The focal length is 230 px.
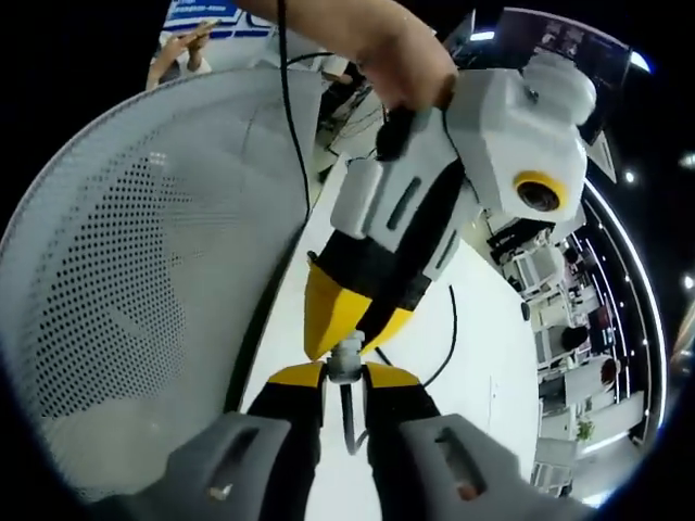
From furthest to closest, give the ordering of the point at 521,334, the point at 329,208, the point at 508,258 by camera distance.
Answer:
the point at 508,258
the point at 521,334
the point at 329,208

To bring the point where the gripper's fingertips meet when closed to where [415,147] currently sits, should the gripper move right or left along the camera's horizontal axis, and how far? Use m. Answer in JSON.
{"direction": "right", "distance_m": 0.023}

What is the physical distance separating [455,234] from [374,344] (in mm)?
82

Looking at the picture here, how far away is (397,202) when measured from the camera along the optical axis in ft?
0.303

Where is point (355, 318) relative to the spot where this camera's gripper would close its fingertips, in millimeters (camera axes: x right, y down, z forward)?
(0, -36, -23)

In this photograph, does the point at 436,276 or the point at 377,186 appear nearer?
the point at 377,186

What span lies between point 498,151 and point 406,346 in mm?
356

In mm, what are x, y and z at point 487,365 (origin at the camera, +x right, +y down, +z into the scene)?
(373, 275, 480)

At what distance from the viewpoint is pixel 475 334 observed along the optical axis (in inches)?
19.89

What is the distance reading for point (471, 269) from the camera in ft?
2.160

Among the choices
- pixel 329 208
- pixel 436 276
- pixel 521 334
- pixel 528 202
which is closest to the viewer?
pixel 528 202

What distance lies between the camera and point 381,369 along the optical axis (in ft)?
0.337

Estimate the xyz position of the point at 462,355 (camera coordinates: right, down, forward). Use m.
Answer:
(0.260, 0.211, 0.438)

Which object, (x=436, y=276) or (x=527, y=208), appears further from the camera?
(x=436, y=276)

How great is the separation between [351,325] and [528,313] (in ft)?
3.821

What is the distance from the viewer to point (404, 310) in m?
0.126

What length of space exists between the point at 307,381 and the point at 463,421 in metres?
0.064

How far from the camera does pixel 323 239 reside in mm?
378

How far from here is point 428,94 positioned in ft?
0.251

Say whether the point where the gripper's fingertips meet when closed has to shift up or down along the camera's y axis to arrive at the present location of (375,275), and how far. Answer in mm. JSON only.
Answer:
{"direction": "up", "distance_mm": 56}

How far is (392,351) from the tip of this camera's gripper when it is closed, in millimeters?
246

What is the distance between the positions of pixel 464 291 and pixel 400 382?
1.849ft

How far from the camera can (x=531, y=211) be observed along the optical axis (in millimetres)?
87

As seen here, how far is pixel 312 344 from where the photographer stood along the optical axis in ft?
0.347

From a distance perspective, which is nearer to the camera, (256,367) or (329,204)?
(256,367)

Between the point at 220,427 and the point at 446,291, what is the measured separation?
543 millimetres

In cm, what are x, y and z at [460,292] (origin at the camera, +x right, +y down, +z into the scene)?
(30.3, 8.1, 55.2)
